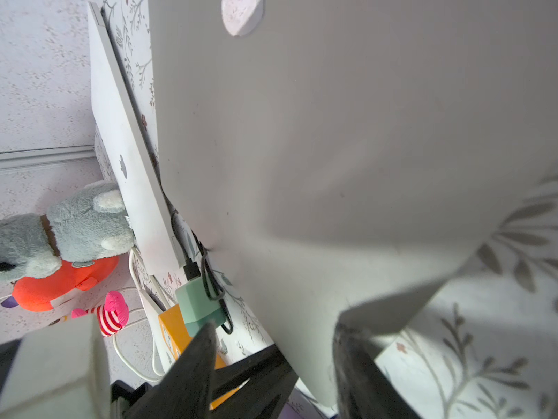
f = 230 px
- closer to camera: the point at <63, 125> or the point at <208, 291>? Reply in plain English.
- The point at <63, 125> and the point at <208, 291> differ in depth, and the closer of them is the point at <208, 291>.
